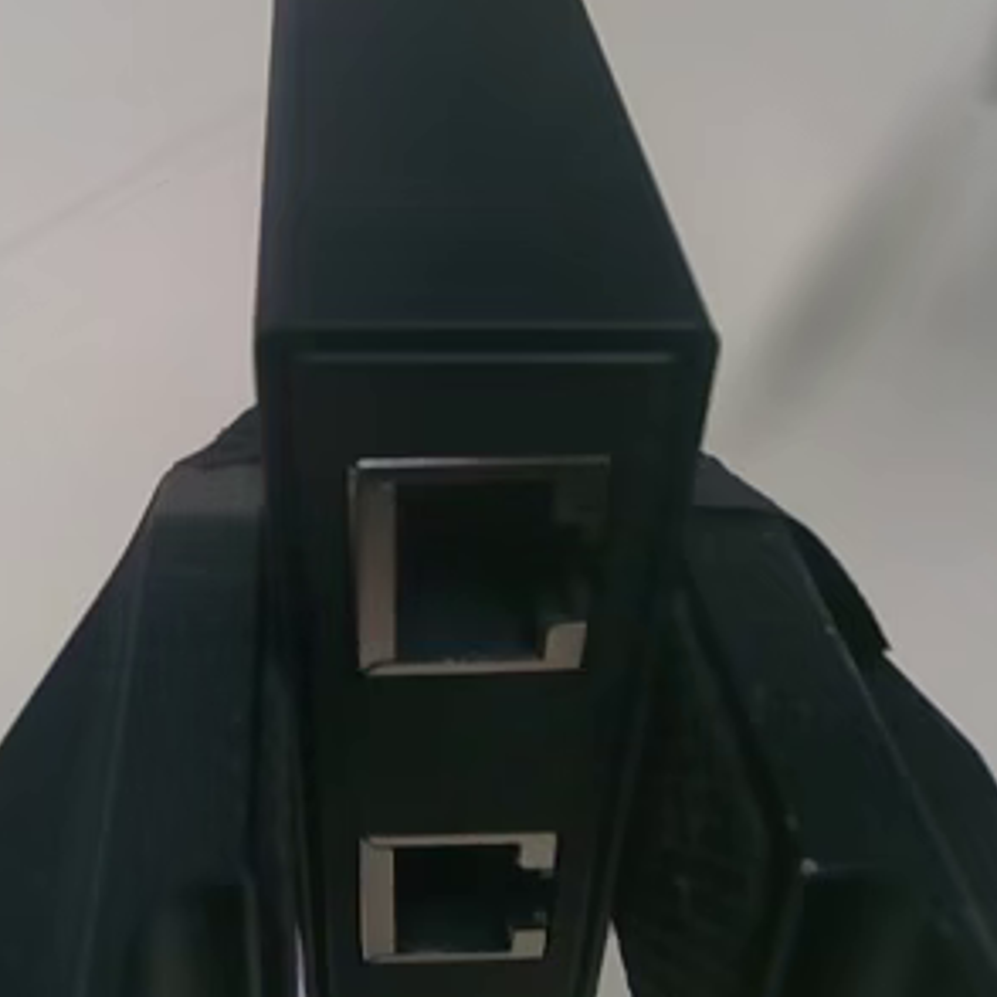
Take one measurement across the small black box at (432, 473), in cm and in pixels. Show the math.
True size ≈ 2.0 cm
Endpoints: (266, 473), (690, 473)
Size in pixels = 690 - 266 = 424 px
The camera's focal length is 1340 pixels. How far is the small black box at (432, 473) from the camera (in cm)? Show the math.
Distance = focal length × true size / size in pixels = 1340 × 2.0 / 424 = 6.3 cm
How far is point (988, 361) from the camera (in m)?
0.275
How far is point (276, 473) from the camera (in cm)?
6.4
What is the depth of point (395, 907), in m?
0.079
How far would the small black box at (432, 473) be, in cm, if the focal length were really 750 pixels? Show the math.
Distance = focal length × true size / size in pixels = 750 × 2.0 / 424 = 3.5 cm
